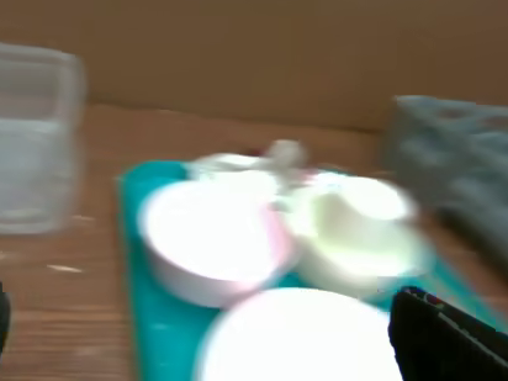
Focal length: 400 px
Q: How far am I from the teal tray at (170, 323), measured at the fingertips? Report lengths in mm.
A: 213 mm.
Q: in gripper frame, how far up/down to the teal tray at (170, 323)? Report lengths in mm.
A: 162 mm down.
